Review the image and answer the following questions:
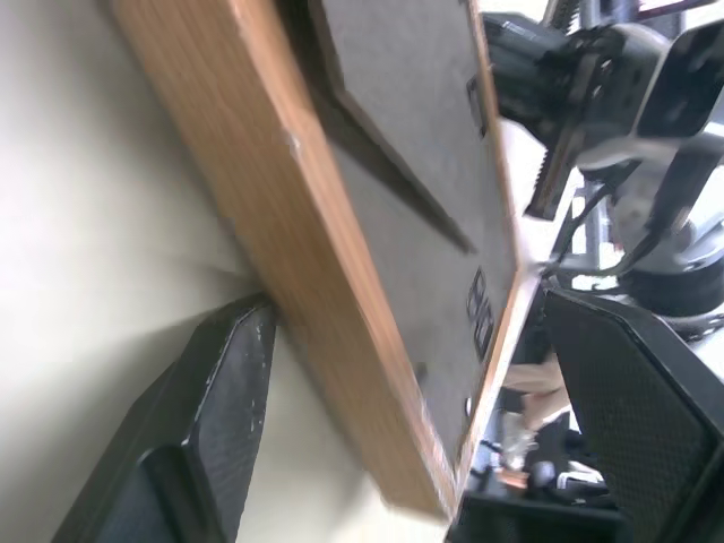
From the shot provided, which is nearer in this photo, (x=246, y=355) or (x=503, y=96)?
(x=246, y=355)

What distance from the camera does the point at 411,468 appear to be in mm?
109

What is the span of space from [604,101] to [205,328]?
19.6cm

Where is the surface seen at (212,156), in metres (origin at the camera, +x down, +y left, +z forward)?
(-0.019, 0.024, 0.072)

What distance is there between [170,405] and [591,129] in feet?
0.68

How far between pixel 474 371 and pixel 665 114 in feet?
0.44

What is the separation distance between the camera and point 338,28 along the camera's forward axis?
72mm

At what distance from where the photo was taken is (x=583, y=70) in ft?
0.64

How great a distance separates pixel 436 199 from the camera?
0.12 metres

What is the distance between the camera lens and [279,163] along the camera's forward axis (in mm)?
67

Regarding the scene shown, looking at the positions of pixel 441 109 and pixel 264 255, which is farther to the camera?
pixel 441 109

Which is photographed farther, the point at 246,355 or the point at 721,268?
the point at 721,268

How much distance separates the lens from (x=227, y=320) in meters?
0.07

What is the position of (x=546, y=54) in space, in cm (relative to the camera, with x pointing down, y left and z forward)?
(-9.9, -8.4, 20.0)

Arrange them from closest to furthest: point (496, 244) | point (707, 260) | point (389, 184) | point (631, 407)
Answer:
point (631, 407) < point (389, 184) < point (496, 244) < point (707, 260)

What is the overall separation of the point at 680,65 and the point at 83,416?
0.23 meters

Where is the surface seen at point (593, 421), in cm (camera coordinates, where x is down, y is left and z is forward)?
(2.7, -4.1, 7.9)

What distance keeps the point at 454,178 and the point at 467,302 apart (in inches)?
1.75

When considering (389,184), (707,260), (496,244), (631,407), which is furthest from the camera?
(707,260)

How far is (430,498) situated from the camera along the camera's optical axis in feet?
0.37

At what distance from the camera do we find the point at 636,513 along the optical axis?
0.07 metres

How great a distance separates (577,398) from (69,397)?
0.09 metres

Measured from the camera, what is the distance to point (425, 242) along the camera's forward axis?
11.8cm
